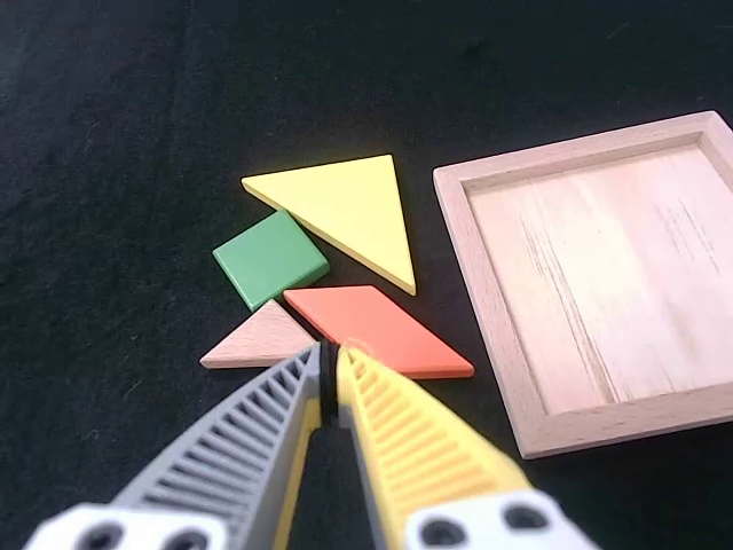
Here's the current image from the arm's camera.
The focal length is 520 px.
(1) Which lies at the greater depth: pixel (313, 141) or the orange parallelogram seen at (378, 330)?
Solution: Pixel (313, 141) is further.
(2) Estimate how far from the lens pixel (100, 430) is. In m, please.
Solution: 0.179m from the camera.
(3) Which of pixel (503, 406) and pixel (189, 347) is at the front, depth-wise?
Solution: It looks like pixel (503, 406) is nearer.
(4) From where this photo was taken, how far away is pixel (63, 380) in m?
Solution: Its depth is about 0.191m.
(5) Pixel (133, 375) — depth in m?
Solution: Its depth is about 0.189m.
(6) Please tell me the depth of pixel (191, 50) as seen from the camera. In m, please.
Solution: 0.292m, roughly.
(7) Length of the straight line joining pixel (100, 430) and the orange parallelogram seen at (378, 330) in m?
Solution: I get 0.102m.
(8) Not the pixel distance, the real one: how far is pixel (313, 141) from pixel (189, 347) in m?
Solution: It comes to 0.110m.
